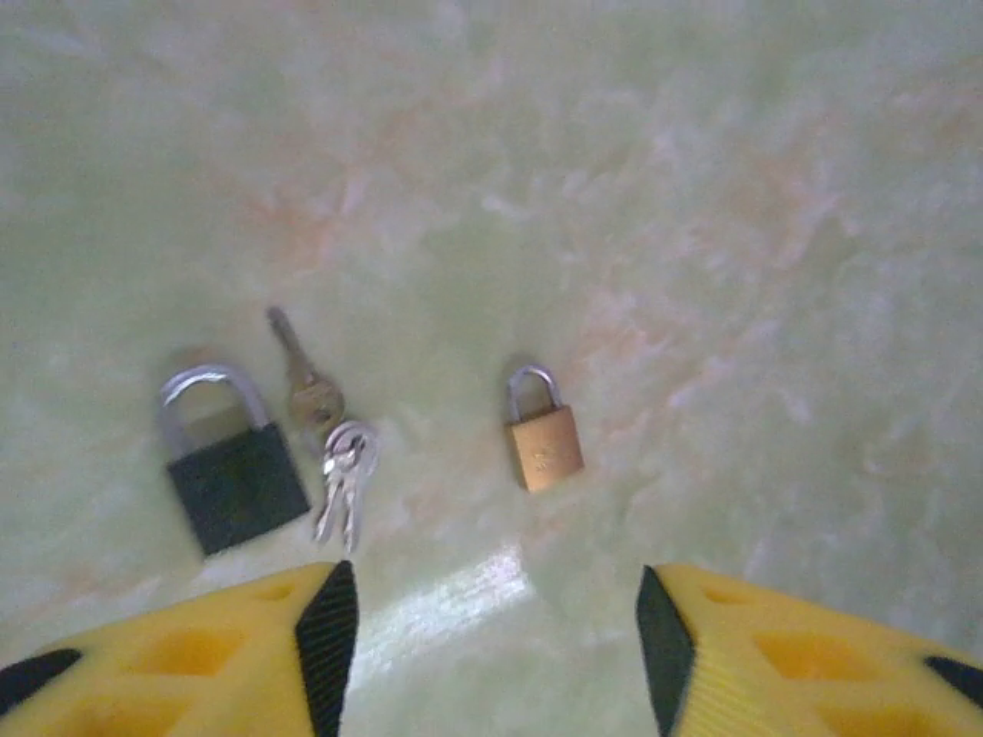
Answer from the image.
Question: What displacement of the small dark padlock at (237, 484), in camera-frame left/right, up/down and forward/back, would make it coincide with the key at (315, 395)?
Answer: Right 1.7 centimetres; up 2.4 centimetres; forward 1.8 centimetres

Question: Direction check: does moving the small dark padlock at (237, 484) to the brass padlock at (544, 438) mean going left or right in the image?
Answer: Right

